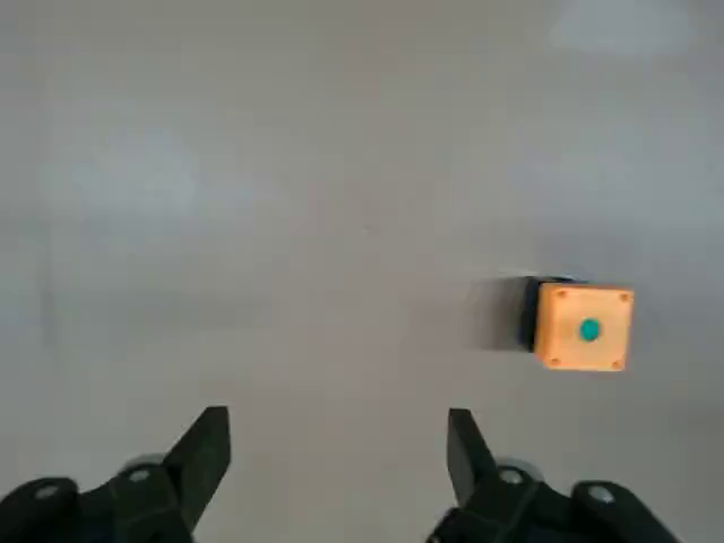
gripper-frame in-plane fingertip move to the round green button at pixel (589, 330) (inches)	8.5 to the right; 1.3 down
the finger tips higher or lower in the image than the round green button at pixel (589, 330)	lower
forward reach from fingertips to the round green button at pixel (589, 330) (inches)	10.1
